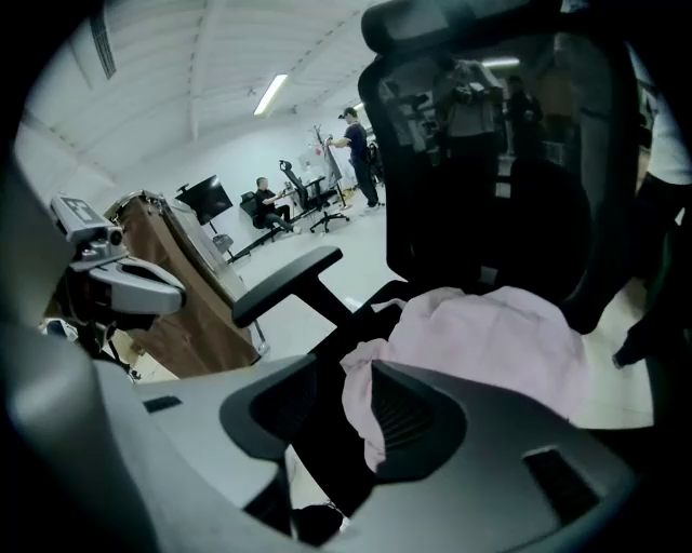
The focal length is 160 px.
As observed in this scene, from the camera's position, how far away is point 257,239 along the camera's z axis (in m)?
3.589

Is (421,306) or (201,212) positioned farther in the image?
(201,212)

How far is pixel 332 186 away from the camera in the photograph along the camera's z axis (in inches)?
89.16

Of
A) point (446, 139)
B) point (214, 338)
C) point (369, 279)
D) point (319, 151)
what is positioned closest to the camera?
point (446, 139)

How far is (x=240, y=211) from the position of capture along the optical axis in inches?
124.50

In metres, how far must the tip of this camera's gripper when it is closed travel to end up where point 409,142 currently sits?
0.364

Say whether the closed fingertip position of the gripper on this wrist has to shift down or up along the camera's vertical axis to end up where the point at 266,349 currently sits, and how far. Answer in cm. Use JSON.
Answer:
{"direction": "down", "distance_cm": 34.5}

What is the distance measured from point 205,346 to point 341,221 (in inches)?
98.71

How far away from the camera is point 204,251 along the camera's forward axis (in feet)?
2.774

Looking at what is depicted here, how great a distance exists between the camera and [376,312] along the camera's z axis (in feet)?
1.243

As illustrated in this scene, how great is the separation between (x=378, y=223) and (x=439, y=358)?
2.139 m

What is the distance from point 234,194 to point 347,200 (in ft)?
8.764

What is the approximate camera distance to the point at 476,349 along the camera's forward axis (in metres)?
0.171

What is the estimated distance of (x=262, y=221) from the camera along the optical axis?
10.224ft

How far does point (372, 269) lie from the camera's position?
1.388m

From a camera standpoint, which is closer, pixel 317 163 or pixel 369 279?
pixel 369 279

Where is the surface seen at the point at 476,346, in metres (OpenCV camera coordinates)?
(0.175, 0.094, 0.173)

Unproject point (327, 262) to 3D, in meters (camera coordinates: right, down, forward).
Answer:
(-0.033, -0.024, 0.310)

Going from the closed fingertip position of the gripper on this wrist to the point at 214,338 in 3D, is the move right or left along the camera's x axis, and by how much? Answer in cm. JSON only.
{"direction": "left", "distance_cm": 57.2}

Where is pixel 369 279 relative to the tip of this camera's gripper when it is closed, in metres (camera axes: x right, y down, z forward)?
(0.205, -0.025, 1.191)

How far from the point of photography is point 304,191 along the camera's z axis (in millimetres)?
2214

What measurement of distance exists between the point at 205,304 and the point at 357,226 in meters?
2.076

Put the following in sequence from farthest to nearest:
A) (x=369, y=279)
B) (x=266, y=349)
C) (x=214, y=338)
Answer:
(x=369, y=279), (x=266, y=349), (x=214, y=338)

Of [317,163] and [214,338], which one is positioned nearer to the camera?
[214,338]

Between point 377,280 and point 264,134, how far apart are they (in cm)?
441.7

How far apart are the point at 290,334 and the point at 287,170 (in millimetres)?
2281

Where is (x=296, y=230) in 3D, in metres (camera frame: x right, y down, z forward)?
(-0.901, -0.854, 2.965)
